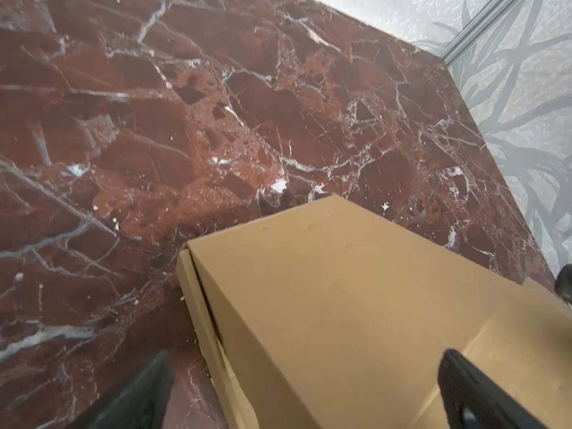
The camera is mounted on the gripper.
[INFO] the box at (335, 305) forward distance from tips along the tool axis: 5.1 centimeters.
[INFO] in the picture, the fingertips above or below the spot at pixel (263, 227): Below.
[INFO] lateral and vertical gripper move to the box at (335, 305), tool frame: 1.8 centimeters right and 2.3 centimeters down.
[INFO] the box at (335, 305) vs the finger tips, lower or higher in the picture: Higher.
